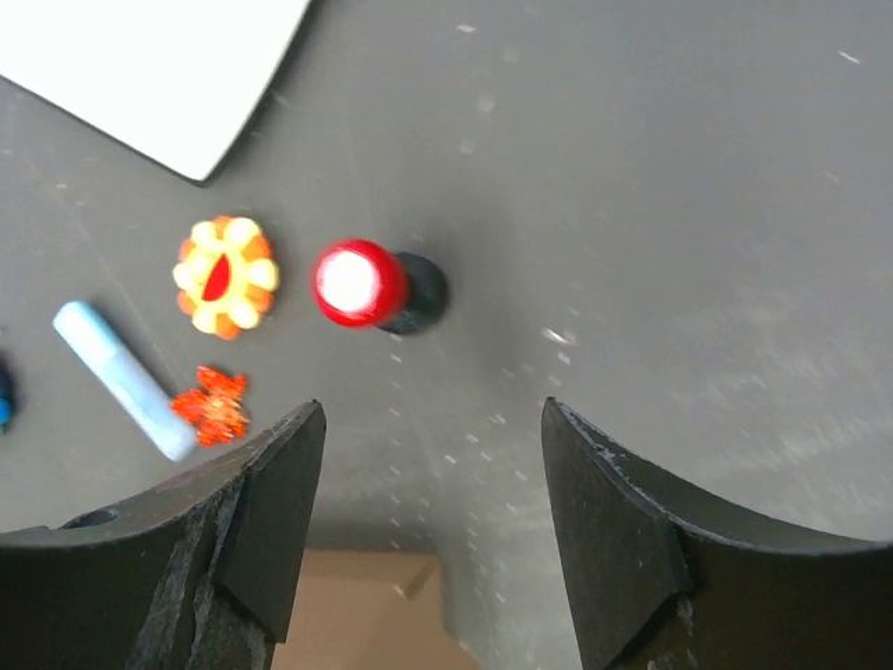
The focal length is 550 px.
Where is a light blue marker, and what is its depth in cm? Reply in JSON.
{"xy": [78, 324], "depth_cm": 32.4}
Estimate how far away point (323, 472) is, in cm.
29.8
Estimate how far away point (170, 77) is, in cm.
30.9
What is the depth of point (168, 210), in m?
0.328
